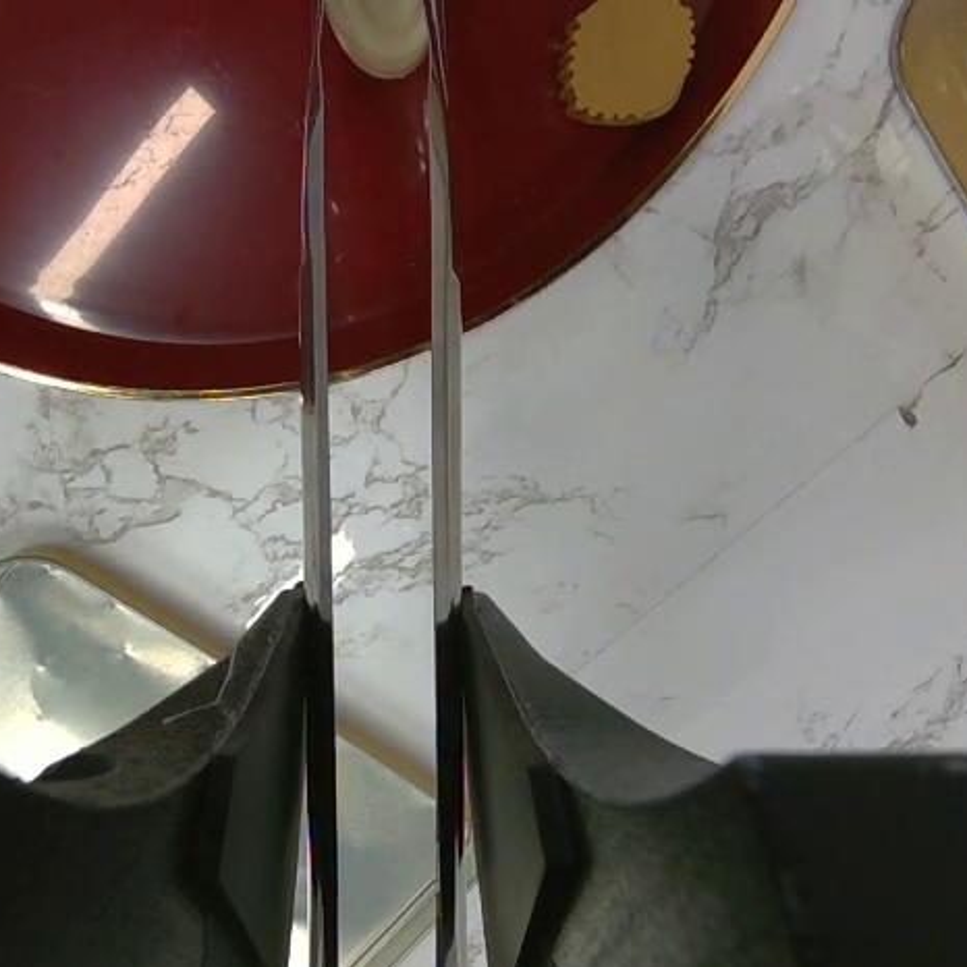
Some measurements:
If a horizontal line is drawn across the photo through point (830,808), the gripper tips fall above it.
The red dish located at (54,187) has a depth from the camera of 20.5 cm.
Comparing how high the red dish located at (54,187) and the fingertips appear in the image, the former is higher.
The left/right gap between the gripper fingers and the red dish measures 8.4 cm to the left.
